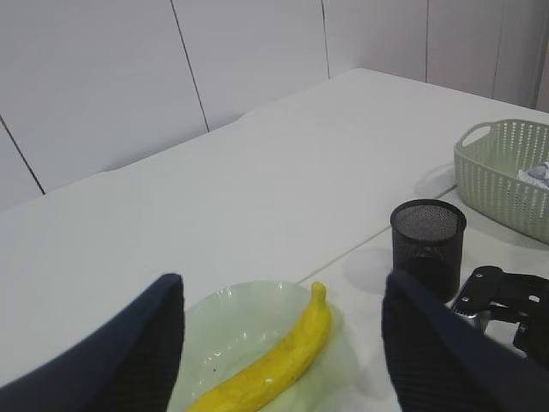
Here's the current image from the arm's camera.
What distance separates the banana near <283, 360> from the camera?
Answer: Approx. 450 mm
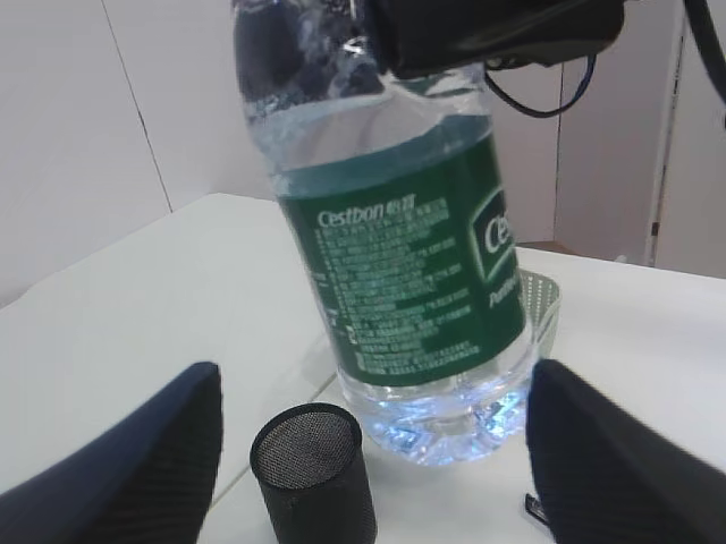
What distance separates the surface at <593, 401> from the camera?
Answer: Approx. 98 mm
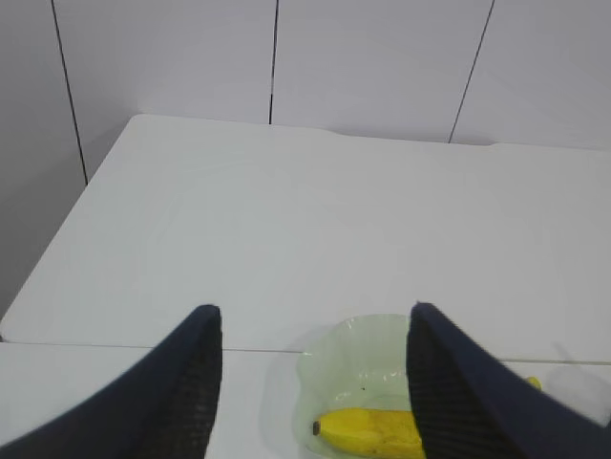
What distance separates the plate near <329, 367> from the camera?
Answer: Approx. 467 mm
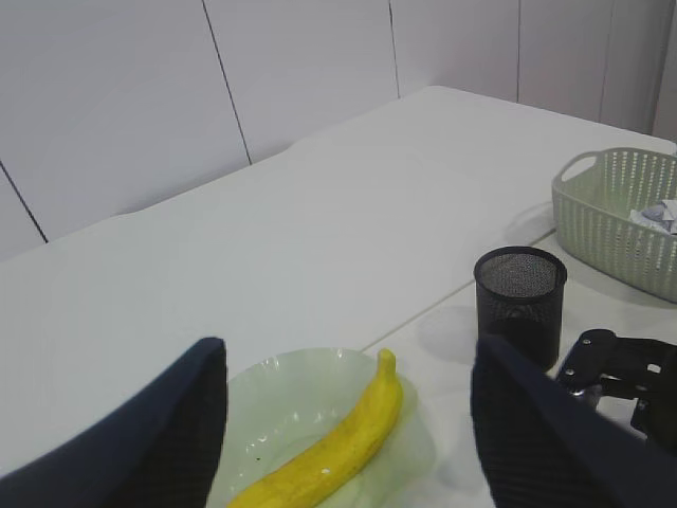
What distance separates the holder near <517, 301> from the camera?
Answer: Approx. 474 mm
